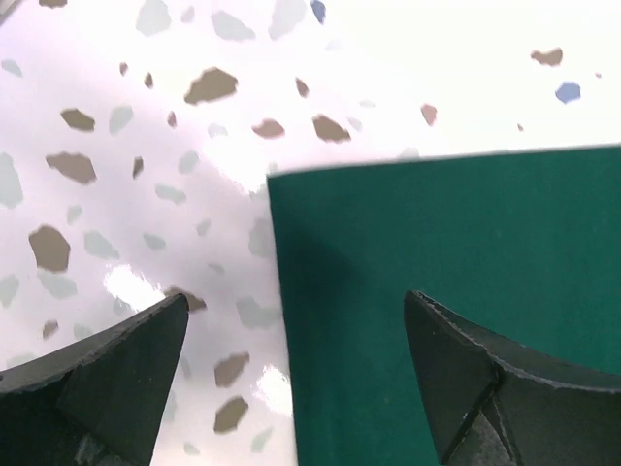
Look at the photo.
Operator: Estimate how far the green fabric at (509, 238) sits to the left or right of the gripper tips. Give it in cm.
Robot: 11.1 cm to the right to line up with the green fabric at (509, 238).
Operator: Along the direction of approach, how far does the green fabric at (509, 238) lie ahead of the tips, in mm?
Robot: I'd say 50 mm.
